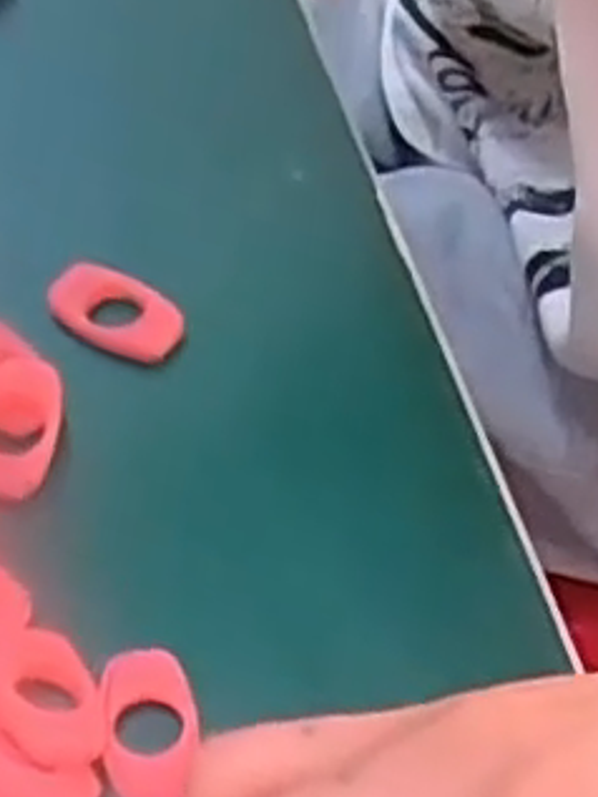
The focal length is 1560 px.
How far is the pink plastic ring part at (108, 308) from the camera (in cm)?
36.8
